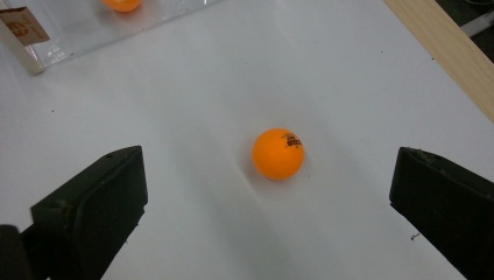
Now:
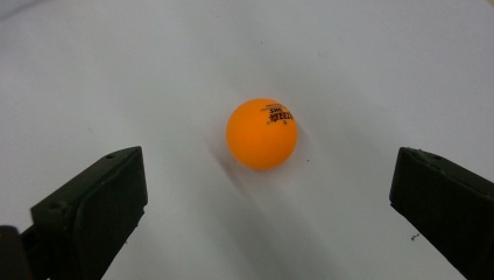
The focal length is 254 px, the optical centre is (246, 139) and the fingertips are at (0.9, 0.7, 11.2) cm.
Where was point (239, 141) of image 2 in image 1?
[263, 158]
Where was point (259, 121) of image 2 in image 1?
[279, 145]
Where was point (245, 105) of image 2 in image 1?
[268, 132]
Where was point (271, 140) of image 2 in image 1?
[287, 159]
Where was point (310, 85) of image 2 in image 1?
[313, 120]
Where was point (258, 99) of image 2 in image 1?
[277, 129]
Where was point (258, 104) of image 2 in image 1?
[278, 132]
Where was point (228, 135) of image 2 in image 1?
[255, 153]
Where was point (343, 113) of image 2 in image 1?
[336, 143]
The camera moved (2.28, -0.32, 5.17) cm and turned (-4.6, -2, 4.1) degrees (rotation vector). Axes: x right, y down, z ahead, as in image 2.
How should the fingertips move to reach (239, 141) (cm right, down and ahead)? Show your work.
In image 1: (263, 158)
Lens distortion: small
With the camera's turn undone = (263, 158) rotated by (4.6, 2, -4.1) degrees = (272, 136)
Parallax in x = 272 − 239 = 33 px
Pixels from centre = 272 − 246 = 26 px
Depth = (focal length × move right − pixels from centre × move ahead) ÷ parallax = (254 × 2.28 − 26 × 5.17) ÷ 33 = (579.12 − 134.42) ÷ 33 = 444.7 ÷ 33 = 13.5 cm
Right of the camera = (x − centre x) × depth ÷ focal length = (239 − 246) × 13.5 ÷ 254 = -0.4 cm
Down from the camera = (y − centre y) × depth ÷ focal length = (141 − 139) × 13.5 ÷ 254 = 0.1 cm
Offset = (right, down, depth) − fingertips = (-0.4, 0.1, 13.5) − (0.9, 0.7, 11.2) = (-1.3, -0.6, 2.3) cm
Between the fingers? no
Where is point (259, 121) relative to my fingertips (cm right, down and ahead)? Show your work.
In image 1: (279, 145)
Lens distortion: small
With the camera's turn undone = (279, 145) rotated by (4.6, 2, -4.1) degrees = (288, 122)
Parallax in x = 288 − 259 = 29 px
Pixels from centre = 288 − 246 = 42 px
Depth = (focal length × move right − pixels from centre × move ahead) ÷ parallax = (254 × 2.28 − 42 × 5.17) ÷ 29 = (579.12 − 217.14) ÷ 29 = 361.98 ÷ 29 = 12.5 cm
Right of the camera = (x − centre x) × depth ÷ focal length = (259 − 246) × 12.5 ÷ 254 = 0.6 cm
Down from the camera = (y − centre y) × depth ÷ focal length = (121 − 139) × 12.5 ÷ 254 = -0.9 cm
Offset = (right, down, depth) − fingertips = (0.6, -0.9, 12.5) − (0.9, 0.7, 11.2) = (-0.3, -1.6, 1.3) cm
Between the fingers? no
